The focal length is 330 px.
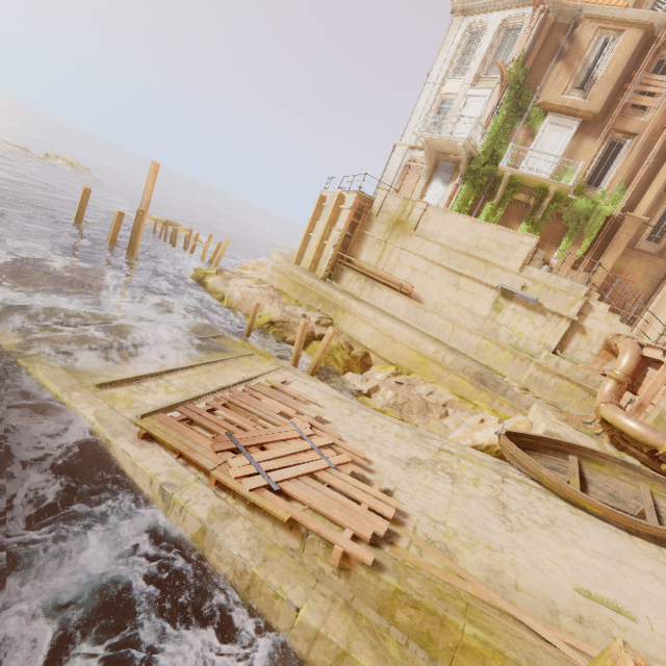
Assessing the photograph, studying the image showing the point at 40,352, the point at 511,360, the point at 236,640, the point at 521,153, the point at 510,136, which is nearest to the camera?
the point at 236,640

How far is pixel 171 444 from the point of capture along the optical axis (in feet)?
21.1

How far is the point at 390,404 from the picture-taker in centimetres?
1266

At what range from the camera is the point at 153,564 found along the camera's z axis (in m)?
5.52

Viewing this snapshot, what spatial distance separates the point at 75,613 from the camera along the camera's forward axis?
183 inches

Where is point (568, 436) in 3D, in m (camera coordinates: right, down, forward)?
(6.83, 3.00, 9.65)

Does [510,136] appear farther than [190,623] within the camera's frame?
Yes

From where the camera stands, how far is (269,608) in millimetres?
4887

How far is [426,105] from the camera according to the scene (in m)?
21.8

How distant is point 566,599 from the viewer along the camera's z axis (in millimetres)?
5441

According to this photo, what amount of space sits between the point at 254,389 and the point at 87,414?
405 cm

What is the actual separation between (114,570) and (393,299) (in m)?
14.5

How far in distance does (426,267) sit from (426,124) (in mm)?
10212

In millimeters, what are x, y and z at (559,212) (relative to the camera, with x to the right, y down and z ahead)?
(12213, -6486, 17969)

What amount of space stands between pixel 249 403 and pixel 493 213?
17.5 meters

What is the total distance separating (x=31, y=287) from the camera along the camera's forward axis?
37.7 feet

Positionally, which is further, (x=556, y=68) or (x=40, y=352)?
(x=556, y=68)

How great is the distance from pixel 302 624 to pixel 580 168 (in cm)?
2051

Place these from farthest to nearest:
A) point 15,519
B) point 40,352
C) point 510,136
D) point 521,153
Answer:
point 510,136 → point 521,153 → point 40,352 → point 15,519

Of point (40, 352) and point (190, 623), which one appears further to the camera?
point (40, 352)

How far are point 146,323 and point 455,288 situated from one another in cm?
1302

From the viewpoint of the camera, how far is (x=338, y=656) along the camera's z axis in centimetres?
447

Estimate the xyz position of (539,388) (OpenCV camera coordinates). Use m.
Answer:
(8.03, 2.17, 12.95)
